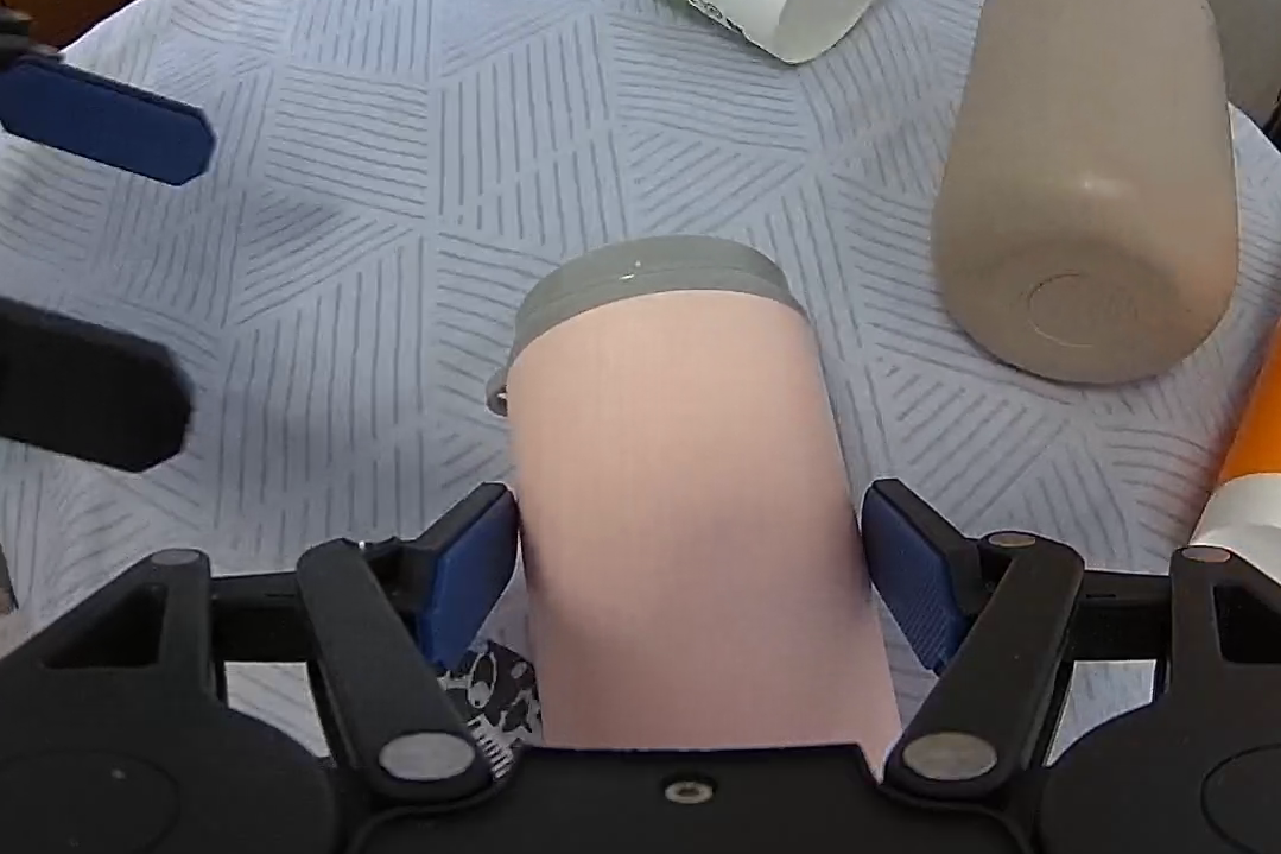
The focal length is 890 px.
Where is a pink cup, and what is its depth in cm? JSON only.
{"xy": [687, 495], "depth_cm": 12.2}
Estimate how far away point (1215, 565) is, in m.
0.081
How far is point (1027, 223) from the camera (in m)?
0.176
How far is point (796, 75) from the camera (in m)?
0.269
